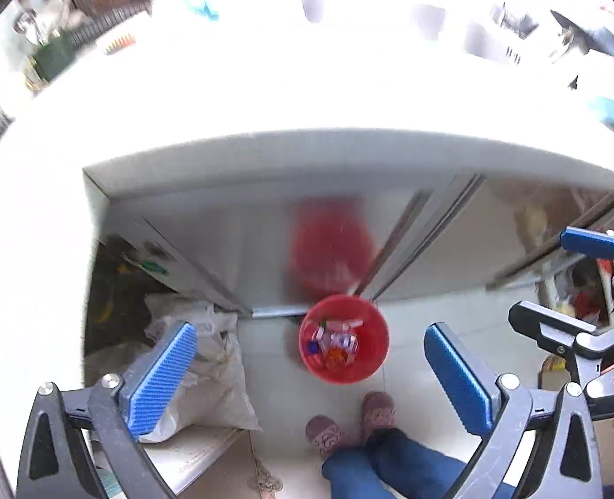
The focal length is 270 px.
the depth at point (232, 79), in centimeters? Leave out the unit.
14.3
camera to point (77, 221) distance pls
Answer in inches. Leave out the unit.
5.7
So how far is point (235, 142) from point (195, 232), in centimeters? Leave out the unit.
14.9
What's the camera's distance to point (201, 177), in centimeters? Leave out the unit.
18.5
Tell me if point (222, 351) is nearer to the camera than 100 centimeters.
Yes
